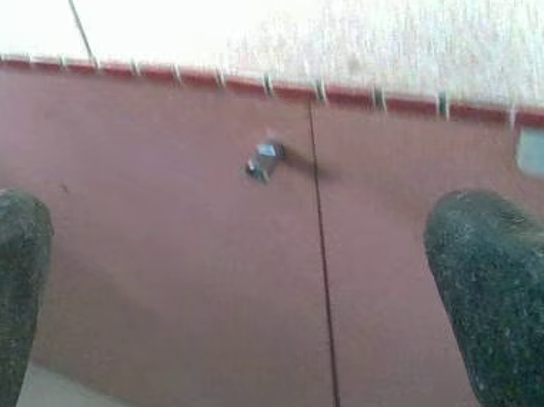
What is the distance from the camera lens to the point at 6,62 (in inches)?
11.00

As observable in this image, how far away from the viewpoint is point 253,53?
0.682ft

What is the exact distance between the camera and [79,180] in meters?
0.430

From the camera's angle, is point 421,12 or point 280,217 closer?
point 421,12

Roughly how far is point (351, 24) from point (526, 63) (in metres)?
0.052

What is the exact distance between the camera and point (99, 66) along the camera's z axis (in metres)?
0.251

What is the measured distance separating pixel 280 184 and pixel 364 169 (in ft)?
0.184

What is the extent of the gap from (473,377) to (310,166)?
0.229 metres

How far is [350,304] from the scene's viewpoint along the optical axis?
400mm

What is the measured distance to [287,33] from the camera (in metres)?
0.196

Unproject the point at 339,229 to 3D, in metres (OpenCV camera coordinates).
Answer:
(0.039, 0.015, 0.344)

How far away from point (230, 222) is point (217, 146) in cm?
6.9

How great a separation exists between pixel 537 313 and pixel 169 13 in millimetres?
176

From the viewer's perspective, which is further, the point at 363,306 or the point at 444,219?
the point at 363,306

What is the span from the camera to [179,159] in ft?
1.170

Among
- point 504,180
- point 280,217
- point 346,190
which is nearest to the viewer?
point 504,180

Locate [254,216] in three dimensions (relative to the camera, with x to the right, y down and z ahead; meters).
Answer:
(-0.011, 0.008, 0.369)

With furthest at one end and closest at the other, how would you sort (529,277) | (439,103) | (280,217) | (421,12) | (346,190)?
1. (280,217)
2. (346,190)
3. (439,103)
4. (421,12)
5. (529,277)

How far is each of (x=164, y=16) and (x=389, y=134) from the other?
0.400 feet

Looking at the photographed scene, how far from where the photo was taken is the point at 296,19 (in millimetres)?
190

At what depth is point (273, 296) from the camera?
433mm

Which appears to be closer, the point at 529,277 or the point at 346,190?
the point at 529,277

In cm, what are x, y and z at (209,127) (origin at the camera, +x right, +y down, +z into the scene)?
(-3.6, -4.3, 32.3)
